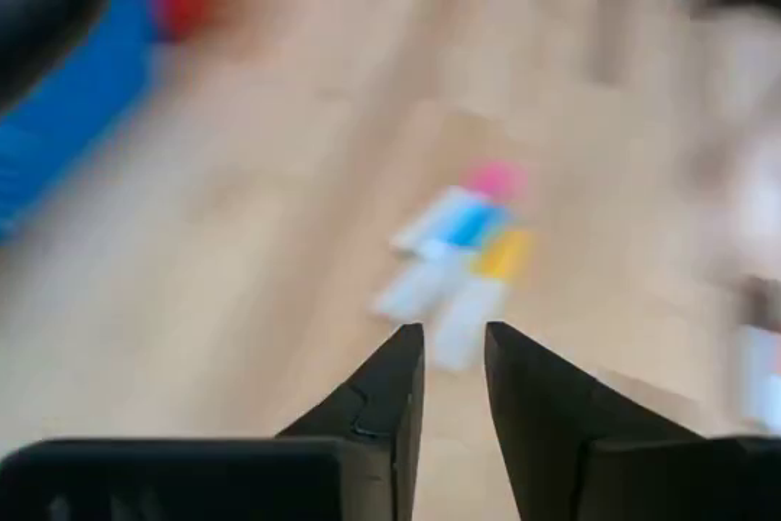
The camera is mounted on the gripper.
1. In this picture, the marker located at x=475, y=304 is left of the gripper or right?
Right for the marker located at x=475, y=304.
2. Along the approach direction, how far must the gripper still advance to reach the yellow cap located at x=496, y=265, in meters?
The yellow cap located at x=496, y=265: 0.129 m.
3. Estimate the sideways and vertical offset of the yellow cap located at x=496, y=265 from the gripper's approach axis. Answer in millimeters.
In the end effector's frame, pointing the fingers straight at the yellow cap located at x=496, y=265 calls for a shift of 31 mm to the right and 27 mm down.
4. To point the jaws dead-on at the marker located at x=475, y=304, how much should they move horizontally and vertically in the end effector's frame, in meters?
Aligning the claw with the marker located at x=475, y=304 in the end effector's frame takes 0.018 m to the right and 0.040 m down.
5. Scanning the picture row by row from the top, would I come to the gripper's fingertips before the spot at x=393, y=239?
No.
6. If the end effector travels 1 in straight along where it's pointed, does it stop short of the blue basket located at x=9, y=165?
yes
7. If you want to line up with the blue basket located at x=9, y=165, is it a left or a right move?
My answer: left.
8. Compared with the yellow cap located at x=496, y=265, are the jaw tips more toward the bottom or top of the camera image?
The jaw tips are closer to the bottom edge than the yellow cap located at x=496, y=265.
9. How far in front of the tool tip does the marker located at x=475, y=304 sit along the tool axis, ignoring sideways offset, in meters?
The marker located at x=475, y=304: 0.109 m.
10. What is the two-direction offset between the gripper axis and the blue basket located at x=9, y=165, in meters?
The in-plane displacement from the gripper axis to the blue basket located at x=9, y=165 amounts to 0.170 m to the left and 0.030 m up.
